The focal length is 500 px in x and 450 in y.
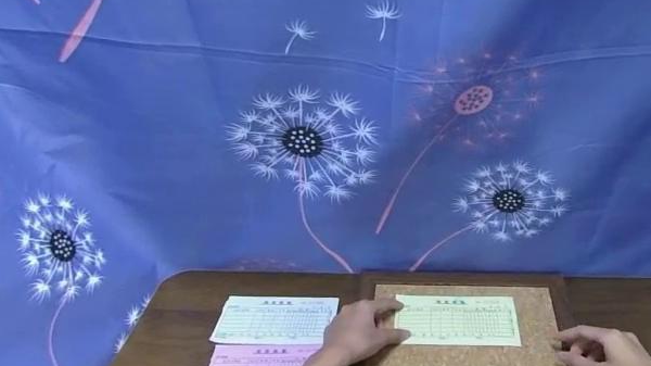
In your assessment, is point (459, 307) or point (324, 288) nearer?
point (459, 307)

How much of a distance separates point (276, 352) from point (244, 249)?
0.578 feet

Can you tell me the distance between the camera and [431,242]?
0.711 meters

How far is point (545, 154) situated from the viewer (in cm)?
56.9

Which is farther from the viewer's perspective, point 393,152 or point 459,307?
point 459,307

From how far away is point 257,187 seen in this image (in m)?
0.677

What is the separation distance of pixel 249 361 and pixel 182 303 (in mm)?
184

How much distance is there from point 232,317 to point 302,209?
0.212 m

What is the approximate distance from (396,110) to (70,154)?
0.380m

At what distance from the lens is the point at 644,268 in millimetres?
688

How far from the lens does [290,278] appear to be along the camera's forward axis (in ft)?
2.705

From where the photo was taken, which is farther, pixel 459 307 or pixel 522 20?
pixel 459 307

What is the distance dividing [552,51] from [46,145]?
1.830ft

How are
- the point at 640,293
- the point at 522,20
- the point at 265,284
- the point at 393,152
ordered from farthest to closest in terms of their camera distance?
the point at 265,284 → the point at 640,293 → the point at 393,152 → the point at 522,20

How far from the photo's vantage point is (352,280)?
0.784 meters

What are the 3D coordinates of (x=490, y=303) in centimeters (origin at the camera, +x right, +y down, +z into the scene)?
(23.3, 19.0, 68.5)

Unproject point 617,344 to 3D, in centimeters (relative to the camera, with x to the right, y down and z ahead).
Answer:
(31.4, 19.4, 50.1)

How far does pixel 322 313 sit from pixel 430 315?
0.156m

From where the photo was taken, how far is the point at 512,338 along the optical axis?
24.93 inches

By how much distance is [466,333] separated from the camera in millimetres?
652

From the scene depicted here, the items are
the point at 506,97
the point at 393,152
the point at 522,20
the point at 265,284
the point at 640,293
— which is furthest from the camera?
the point at 265,284

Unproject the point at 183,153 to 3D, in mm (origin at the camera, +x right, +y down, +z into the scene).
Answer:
(-166, -39, 635)

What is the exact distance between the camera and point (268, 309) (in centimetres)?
75.6
